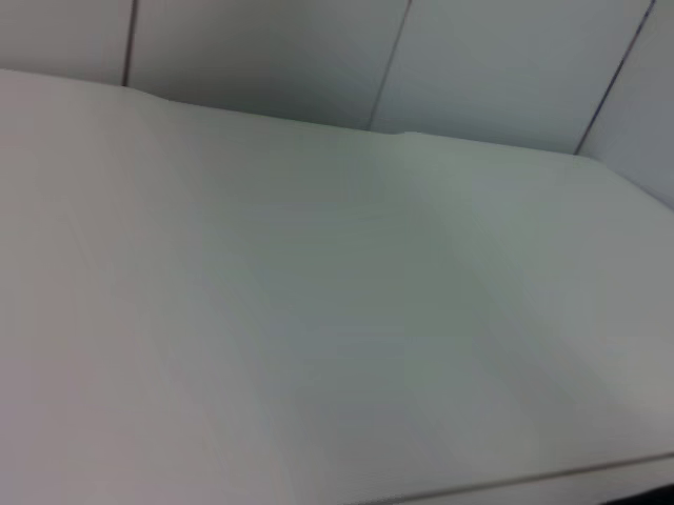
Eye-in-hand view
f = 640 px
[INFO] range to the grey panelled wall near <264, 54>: 798 millimetres
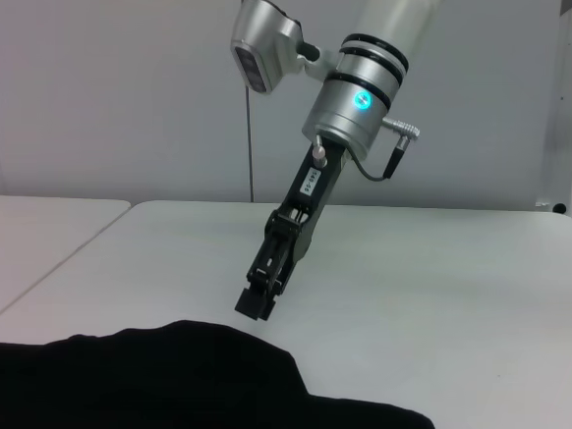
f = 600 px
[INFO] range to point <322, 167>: 445 millimetres
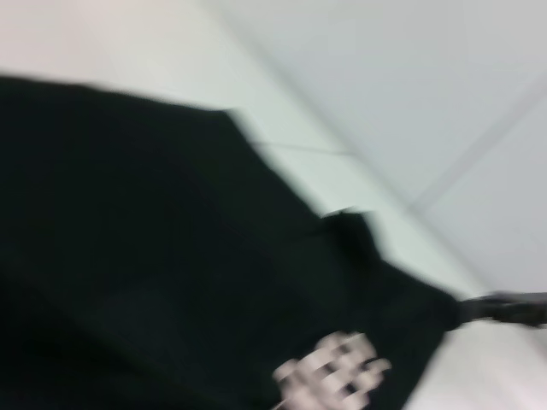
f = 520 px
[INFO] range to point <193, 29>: 972 millimetres
